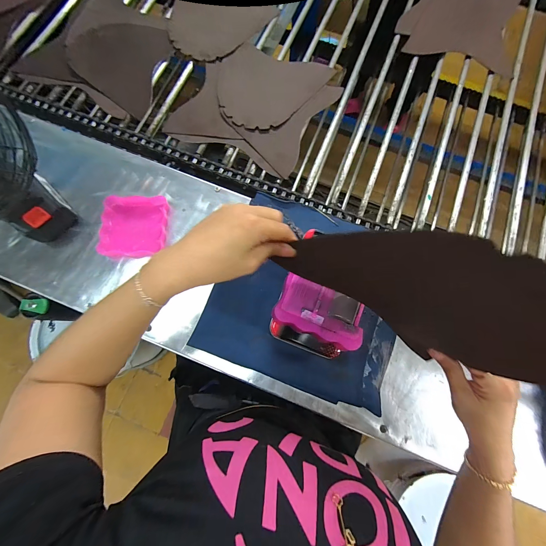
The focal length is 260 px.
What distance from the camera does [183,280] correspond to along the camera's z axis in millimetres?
228

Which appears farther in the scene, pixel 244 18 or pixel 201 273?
pixel 244 18

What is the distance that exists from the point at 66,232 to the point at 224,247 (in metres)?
0.397

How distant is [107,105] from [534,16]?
102.2cm

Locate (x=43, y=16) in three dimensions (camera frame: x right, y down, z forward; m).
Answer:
(-0.538, -0.601, 0.609)

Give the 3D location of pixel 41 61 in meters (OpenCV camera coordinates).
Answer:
(-0.506, -0.463, 0.567)

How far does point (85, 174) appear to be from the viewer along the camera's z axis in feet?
1.610

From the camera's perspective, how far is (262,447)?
229 millimetres

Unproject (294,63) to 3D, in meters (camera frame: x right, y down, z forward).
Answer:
(0.048, -0.467, 0.580)

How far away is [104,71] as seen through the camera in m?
0.553

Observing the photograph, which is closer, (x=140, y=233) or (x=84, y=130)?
(x=140, y=233)

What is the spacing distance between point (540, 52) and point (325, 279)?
795 millimetres

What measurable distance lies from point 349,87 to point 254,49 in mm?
228

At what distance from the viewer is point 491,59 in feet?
1.957

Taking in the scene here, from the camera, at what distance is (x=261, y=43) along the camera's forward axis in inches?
23.58

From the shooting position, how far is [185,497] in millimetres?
187

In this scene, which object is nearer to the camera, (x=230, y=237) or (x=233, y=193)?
(x=230, y=237)

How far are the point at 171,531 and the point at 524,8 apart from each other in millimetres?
1151

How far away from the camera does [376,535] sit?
0.199 meters

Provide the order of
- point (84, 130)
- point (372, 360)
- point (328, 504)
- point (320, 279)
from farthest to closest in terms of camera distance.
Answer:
point (84, 130)
point (372, 360)
point (320, 279)
point (328, 504)

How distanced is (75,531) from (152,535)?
1.67 inches

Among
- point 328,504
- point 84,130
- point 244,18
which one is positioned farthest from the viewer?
point 244,18

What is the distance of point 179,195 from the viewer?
0.481 metres
